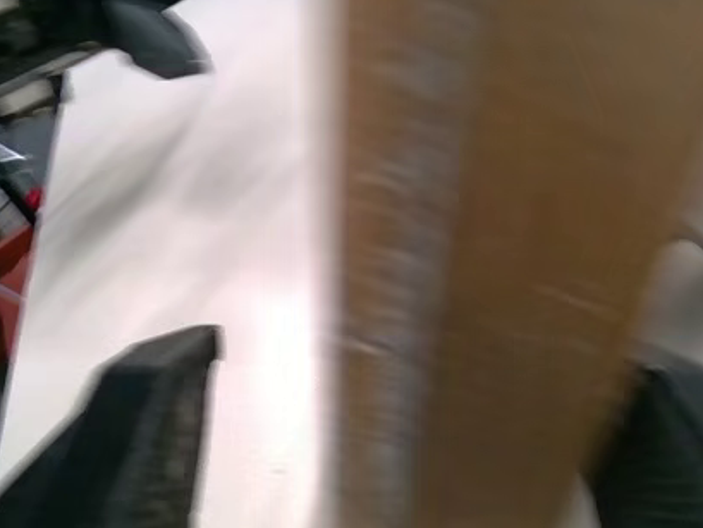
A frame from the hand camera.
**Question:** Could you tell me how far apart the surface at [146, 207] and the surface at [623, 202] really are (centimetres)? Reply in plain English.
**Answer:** Just about 28cm.

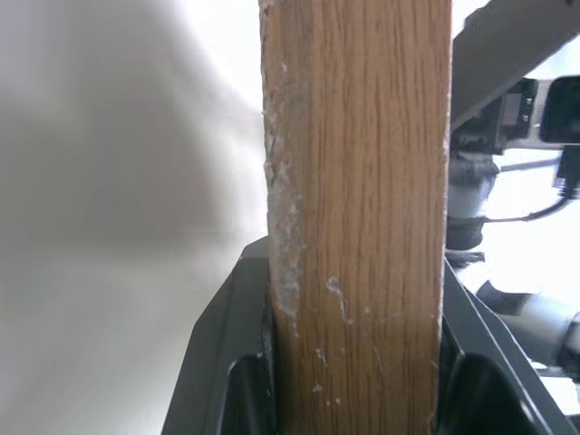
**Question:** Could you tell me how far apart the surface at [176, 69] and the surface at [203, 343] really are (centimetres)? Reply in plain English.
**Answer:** Just about 11cm.

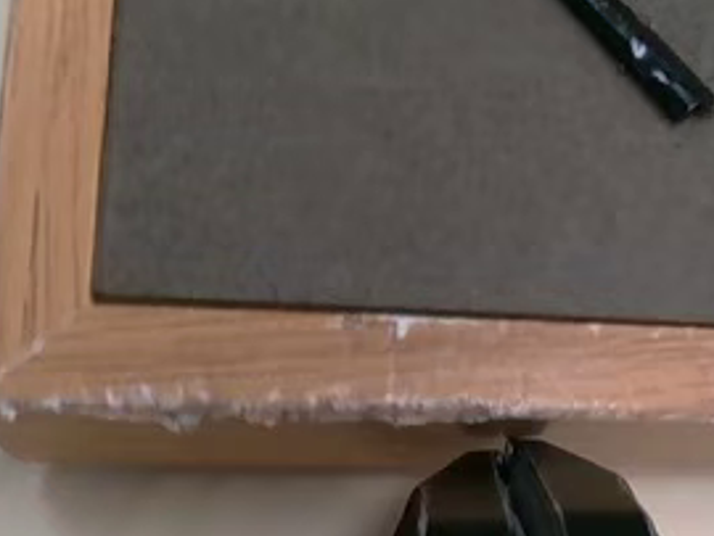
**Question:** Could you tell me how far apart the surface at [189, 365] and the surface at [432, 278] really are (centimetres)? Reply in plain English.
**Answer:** Just about 2cm.

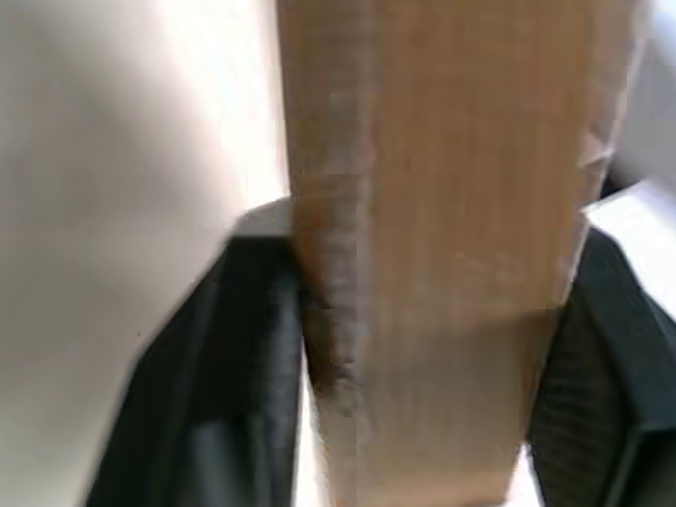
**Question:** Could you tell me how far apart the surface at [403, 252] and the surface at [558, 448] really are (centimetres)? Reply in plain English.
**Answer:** Just about 3cm.

